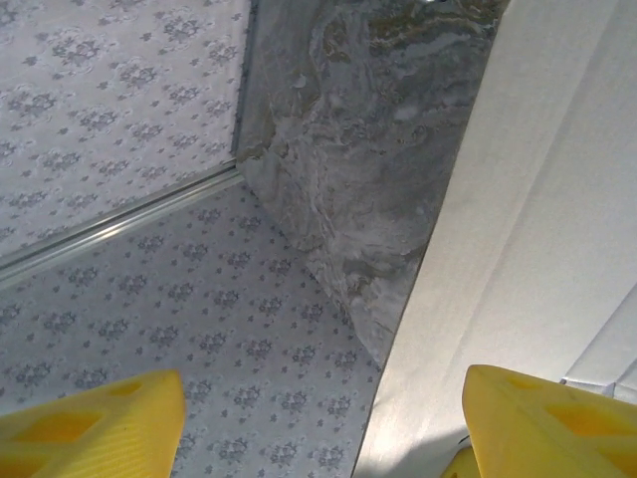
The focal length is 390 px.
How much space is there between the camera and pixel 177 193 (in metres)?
0.805

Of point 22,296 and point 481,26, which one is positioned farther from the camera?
point 22,296

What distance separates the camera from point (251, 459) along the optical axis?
0.654m

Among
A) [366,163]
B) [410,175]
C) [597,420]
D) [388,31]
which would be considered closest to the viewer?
[597,420]

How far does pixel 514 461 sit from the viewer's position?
0.071 m

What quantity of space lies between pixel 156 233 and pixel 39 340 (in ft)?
0.873

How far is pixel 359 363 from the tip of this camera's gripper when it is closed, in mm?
711

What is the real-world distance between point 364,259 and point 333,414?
1.047 ft

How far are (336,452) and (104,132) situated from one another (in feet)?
2.142

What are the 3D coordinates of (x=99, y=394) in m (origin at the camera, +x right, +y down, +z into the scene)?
(-0.044, 0.031, 0.078)

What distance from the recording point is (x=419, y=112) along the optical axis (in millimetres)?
391

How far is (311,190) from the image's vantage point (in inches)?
24.81

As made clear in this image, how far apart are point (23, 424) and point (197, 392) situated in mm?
674

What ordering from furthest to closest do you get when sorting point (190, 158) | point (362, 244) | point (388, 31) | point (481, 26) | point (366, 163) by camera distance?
point (190, 158)
point (362, 244)
point (366, 163)
point (388, 31)
point (481, 26)

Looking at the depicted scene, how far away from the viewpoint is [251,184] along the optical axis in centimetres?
81.1

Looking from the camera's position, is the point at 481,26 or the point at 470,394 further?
the point at 481,26

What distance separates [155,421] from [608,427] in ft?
0.280

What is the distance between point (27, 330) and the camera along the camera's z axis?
647 millimetres

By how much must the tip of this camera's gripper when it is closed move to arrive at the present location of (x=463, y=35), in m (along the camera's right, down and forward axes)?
(0.118, -0.205, 0.226)

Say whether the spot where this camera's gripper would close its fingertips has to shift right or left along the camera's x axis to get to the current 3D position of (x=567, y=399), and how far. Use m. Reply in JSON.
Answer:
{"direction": "right", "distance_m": 0.045}

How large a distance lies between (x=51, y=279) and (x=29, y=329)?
90mm

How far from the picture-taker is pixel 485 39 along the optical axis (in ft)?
1.009

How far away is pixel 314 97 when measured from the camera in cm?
51.3

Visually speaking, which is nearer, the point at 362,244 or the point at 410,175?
the point at 410,175

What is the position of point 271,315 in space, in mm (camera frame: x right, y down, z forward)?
(-96, 150, 769)

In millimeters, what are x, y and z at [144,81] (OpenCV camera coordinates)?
(-242, -219, 534)

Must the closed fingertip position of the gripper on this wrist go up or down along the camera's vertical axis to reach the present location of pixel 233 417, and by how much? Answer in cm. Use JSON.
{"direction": "down", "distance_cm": 27.5}
